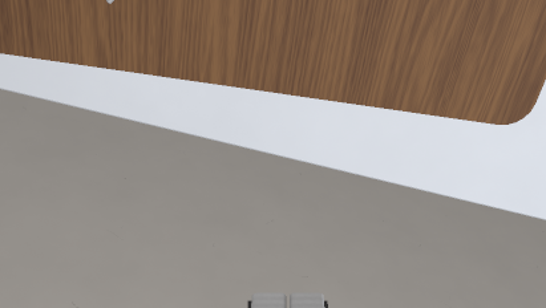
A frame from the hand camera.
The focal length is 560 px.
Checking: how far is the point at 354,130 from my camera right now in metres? approx. 0.35 m
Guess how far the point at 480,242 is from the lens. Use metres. approx. 0.59 m
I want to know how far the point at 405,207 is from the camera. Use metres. approx. 0.61 m
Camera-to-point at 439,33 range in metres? approx. 0.31 m
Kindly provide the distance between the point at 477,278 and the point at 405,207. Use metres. approx. 0.11 m
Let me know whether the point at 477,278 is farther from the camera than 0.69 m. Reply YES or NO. NO
